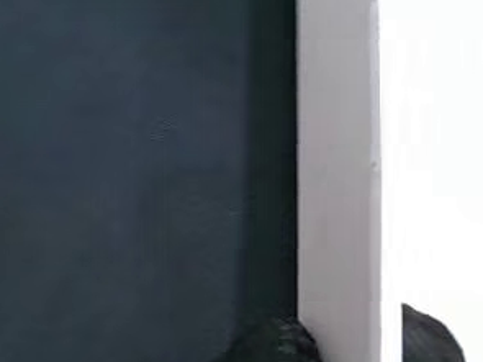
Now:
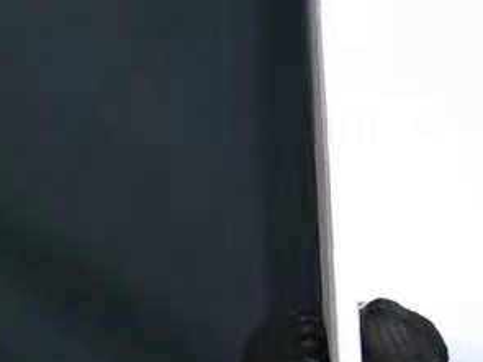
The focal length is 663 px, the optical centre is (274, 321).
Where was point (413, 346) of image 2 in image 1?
on the gripper
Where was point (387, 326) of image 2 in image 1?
on the gripper
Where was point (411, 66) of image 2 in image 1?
out of view
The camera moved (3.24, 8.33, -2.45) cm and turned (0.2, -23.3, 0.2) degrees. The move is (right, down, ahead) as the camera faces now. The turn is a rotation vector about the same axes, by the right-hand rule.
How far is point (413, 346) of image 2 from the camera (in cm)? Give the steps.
In image 1: it moves with the camera, so can't triangulate
Estimated depth ~ 7.7 cm
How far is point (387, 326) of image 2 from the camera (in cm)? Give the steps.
In image 1: it moves with the camera, so can't triangulate
Estimated depth ~ 8.0 cm
